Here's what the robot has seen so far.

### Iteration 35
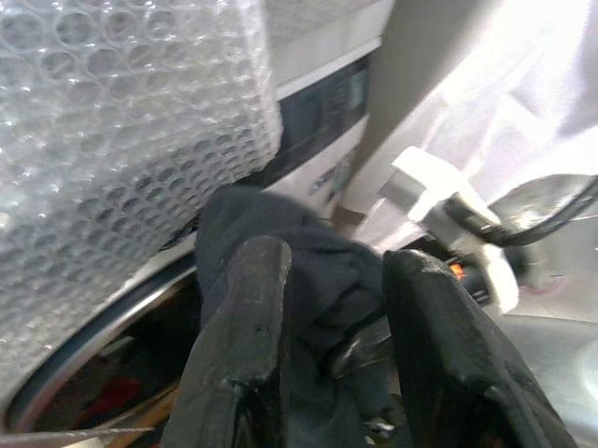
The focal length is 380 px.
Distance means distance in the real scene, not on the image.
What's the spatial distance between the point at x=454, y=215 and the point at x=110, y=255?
From the point at x=454, y=215 to the point at x=110, y=255 it is 15.5 centimetres.
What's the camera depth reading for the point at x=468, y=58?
The distance from the camera to the point at x=468, y=58 is 39.8 centimetres.
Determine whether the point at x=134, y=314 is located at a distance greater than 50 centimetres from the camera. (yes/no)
No

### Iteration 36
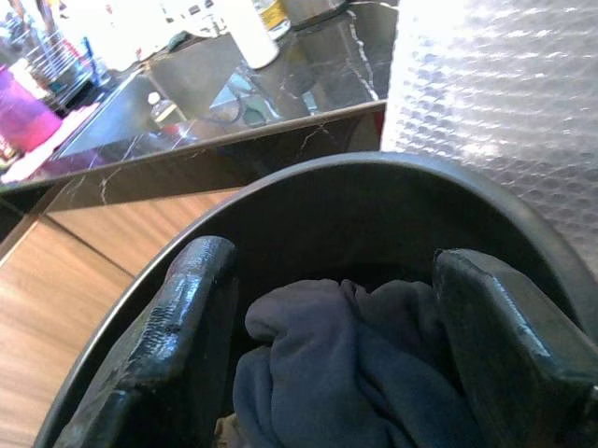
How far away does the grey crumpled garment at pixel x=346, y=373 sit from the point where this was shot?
The grey crumpled garment at pixel x=346, y=373 has a depth from the camera of 18.2 centimetres.
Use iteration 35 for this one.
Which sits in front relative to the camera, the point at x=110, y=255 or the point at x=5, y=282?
Of the point at x=110, y=255 and the point at x=5, y=282, nearest the camera position is the point at x=5, y=282.
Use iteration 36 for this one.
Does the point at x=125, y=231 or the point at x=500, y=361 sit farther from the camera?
Depth comparison of the point at x=125, y=231 and the point at x=500, y=361: the farther is the point at x=125, y=231.
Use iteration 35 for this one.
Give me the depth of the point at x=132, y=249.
From where the picture was taken, the point at x=132, y=249 is about 17.9 centimetres away.
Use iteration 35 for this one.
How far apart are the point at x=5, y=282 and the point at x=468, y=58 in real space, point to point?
As the crow flies, the point at x=5, y=282 to the point at x=468, y=58 is 43.0 centimetres.
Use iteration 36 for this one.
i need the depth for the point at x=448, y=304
Looking through the camera, the point at x=448, y=304 is about 9.5 centimetres away.
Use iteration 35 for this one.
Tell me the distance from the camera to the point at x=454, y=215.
Along the camera's viewing axis, the point at x=454, y=215 is 17.1 centimetres out.
